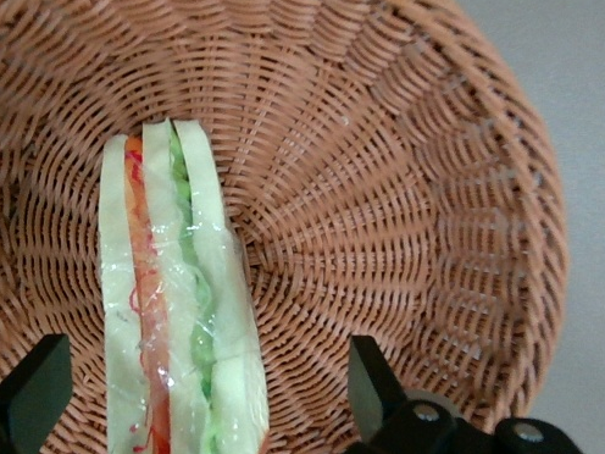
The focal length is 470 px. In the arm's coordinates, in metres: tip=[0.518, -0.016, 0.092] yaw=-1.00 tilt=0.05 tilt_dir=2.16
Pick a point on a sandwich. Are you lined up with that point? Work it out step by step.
Sandwich: at (176, 306)
Going straight down, the gripper lands at: (213, 342)
Error right in the picture ≈ -0.013 m
Error up in the picture ≈ 0.011 m
Picture right, in the arm's axes = (cos(yaw), sin(yaw)) = (cos(-1.00), sin(-1.00)) = (0.540, -0.841)
Picture up, in the arm's axes = (-sin(yaw), cos(yaw)) = (0.841, 0.540)
Move = error right · picture right + error up · picture up = -0.013 · (0.540, -0.841) + 0.011 · (0.841, 0.540) = (0.002, 0.017) m
Goal = tip + move = (0.518, -0.016) + (0.002, 0.017) = (0.520, 0.001) m
Distance to move = √(0.002² + 0.017²) = 0.017 m
Lined up (within 0.02 m)? 0.017 < 0.02, so yes
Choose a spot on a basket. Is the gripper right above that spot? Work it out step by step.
Basket: at (404, 159)
Going straight down, the gripper lands at: (213, 342)
Error right in the picture ≈ 0.084 m
Error up in the picture ≈ 0.055 m
Picture right, in the arm's axes = (cos(yaw), sin(yaw)) = (cos(-1.00), sin(-1.00)) = (0.540, -0.841)
Picture up, in the arm's axes = (-sin(yaw), cos(yaw)) = (0.841, 0.540)
Move = error right · picture right + error up · picture up = 0.084 · (0.540, -0.841) + 0.055 · (0.841, 0.540) = (0.092, -0.041) m
Goal = tip + move = (0.518, -0.016) + (0.092, -0.041) = (0.610, -0.057) m
Distance to move = √(0.092² + (-0.041)²) = 0.101 m
Lined up (within 0.02 m)? 0.101 ≥ 0.02, so no
